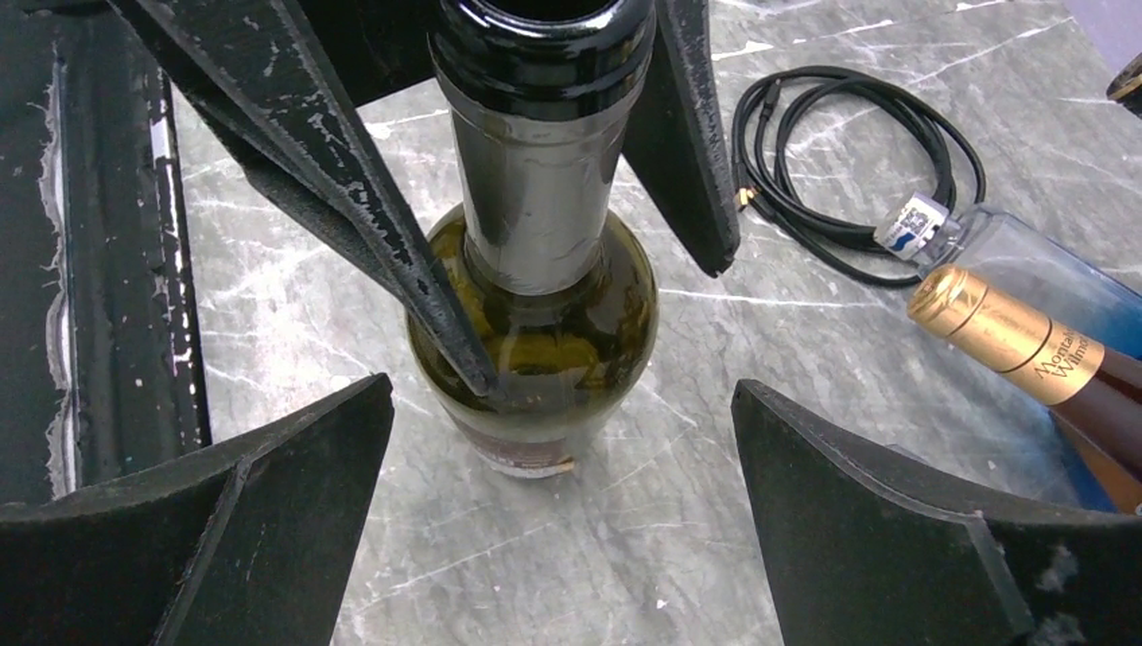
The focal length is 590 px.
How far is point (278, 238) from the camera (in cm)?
36.6
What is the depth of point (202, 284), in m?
0.352
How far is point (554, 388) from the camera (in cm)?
15.2
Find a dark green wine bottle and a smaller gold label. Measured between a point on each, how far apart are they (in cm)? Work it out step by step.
Dark green wine bottle: at (540, 255), depth ≈ 11.3 cm
Smaller gold label: at (1064, 364), depth ≈ 21.7 cm
Gap across the image ≈ 19.2 cm
Depth gap = 21.7 - 11.3 = 10.4 cm
Straight-line distance = sqrt(gap across the image^2 + depth gap^2) = sqrt(19.2^2 + 10.4^2) = 21.8 cm
